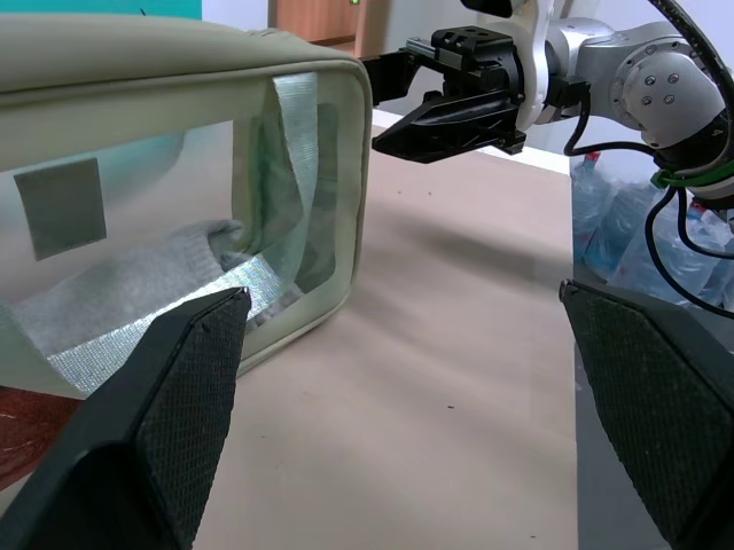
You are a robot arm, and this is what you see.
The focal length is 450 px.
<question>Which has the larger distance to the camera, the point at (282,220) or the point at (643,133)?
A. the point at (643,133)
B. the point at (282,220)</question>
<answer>A</answer>
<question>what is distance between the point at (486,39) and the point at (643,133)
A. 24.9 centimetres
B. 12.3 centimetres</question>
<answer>B</answer>
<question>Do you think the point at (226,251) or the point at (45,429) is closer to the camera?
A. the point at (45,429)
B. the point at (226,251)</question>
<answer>A</answer>
